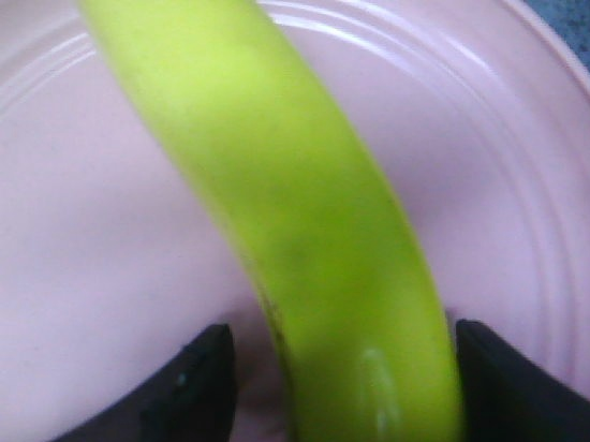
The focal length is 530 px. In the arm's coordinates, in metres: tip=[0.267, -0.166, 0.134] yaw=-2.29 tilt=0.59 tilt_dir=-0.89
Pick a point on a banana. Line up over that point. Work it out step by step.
Banana: pixel (322, 278)
Where the gripper would land: (342, 386)
Error right in the picture ≈ -0.008 m
Error up in the picture ≈ 0.020 m
Picture right, in the arm's axes = (cos(yaw), sin(yaw)) = (cos(-2.29), sin(-2.29)) = (-0.659, -0.752)
Picture up, in the arm's axes = (-sin(yaw), cos(yaw)) = (0.752, -0.659)
Move = error right × picture right + error up × picture up = -0.008 × (-0.659, -0.752) + 0.020 × (0.752, -0.659) = (0.020, -0.007) m
New position = tip + move = (0.267, -0.166) + (0.020, -0.007) = (0.287, -0.173) m
Length of the move = √(0.020² + (-0.007)²) = 0.021 m
Lined up to begin with (within 0.02 m)? 0.021 ≥ 0.02, so no
